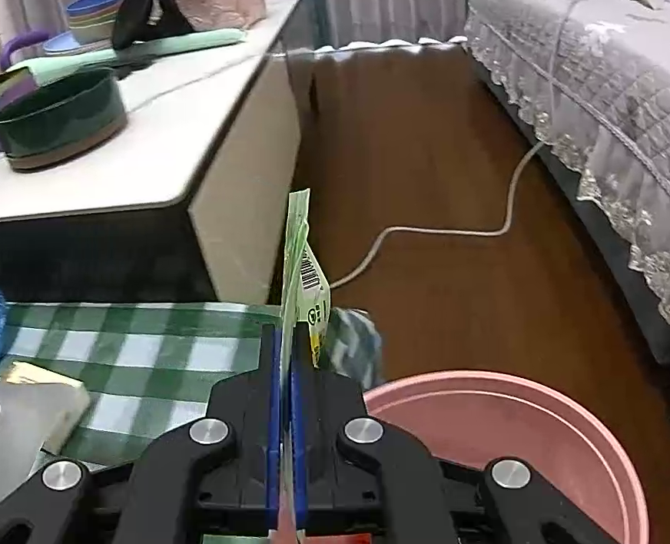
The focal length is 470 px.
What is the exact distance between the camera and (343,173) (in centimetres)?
113.6

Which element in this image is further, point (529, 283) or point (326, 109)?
point (326, 109)

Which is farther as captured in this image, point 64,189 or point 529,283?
point 529,283

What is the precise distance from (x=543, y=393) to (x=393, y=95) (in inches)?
54.12

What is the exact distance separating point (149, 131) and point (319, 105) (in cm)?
116.9

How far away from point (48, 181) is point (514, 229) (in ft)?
2.685

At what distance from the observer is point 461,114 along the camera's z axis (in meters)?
1.338

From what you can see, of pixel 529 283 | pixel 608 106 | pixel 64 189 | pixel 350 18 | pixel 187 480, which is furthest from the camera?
pixel 350 18

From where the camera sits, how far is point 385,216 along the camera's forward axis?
98.2 cm

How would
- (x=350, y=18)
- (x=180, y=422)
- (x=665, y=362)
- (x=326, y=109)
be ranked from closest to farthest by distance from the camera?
1. (x=180, y=422)
2. (x=665, y=362)
3. (x=326, y=109)
4. (x=350, y=18)

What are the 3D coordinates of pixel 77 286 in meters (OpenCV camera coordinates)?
(-0.223, 0.016, 0.370)

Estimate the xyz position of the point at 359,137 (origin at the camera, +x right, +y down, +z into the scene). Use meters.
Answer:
(0.074, -0.376, 1.287)

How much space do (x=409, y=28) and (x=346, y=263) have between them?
1.570 m

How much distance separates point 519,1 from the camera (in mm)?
896

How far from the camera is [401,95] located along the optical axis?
151.3 centimetres

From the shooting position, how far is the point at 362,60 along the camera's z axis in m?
1.866

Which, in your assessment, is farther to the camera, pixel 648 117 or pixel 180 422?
pixel 648 117

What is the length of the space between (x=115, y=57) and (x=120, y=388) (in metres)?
0.598

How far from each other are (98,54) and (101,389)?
0.625 m

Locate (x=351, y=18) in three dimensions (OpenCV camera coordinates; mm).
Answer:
(98, -1148, 1932)

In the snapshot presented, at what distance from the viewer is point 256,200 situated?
1.775 ft

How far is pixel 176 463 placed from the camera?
6.8 centimetres

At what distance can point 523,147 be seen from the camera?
1.137m
